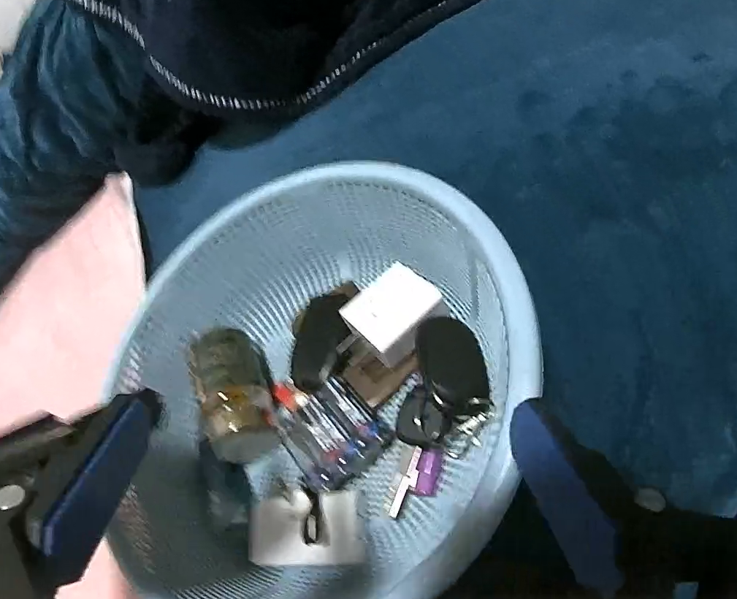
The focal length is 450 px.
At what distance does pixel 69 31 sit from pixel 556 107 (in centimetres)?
59.5

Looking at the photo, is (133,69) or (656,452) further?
(133,69)

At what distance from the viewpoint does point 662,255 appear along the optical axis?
210mm

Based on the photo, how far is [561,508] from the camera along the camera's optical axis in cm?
8.5

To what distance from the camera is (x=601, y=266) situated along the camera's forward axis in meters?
0.23

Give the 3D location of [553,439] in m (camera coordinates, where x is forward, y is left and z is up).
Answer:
(0.095, -0.043, -0.032)

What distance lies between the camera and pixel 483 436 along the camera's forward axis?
0.21 m

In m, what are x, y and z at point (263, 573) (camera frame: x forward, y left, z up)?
(0.214, 0.055, -0.155)

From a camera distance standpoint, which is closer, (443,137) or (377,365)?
(377,365)

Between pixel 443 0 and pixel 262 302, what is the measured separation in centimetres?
40.4

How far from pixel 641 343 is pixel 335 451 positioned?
0.17 metres

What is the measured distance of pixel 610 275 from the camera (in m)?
0.22

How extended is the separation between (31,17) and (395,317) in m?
0.70

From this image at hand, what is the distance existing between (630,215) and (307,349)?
0.689 feet

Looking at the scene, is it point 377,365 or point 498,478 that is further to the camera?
point 377,365

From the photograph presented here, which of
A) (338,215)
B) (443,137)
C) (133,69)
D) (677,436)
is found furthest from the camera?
(133,69)

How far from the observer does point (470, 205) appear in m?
0.20

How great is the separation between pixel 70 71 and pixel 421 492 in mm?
636

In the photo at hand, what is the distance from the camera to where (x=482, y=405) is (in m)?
0.21

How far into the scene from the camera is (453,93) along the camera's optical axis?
36.0 cm

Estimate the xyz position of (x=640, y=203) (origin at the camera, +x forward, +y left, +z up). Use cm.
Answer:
(22.9, -16.4, 5.5)

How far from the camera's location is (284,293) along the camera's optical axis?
0.31 metres

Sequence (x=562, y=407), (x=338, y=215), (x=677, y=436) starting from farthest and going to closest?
(x=338, y=215), (x=562, y=407), (x=677, y=436)
